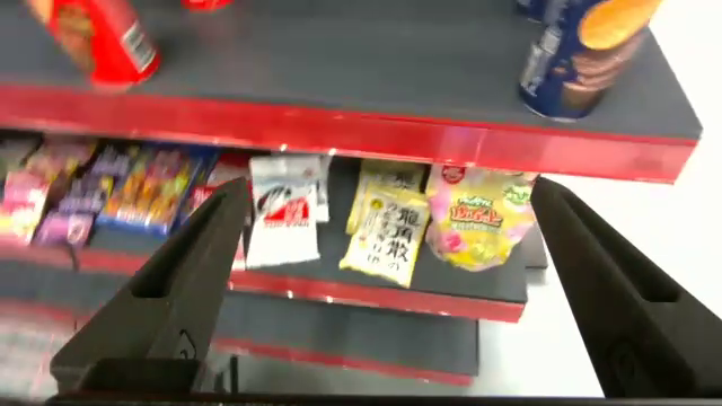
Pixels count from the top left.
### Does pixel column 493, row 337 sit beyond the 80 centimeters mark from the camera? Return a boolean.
true

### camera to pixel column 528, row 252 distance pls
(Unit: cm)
128.7

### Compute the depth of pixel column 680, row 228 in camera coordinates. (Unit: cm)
123.4

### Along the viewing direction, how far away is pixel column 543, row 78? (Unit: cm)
27.9

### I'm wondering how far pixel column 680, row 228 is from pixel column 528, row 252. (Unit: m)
0.500

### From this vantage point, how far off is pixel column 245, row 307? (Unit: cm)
109.9

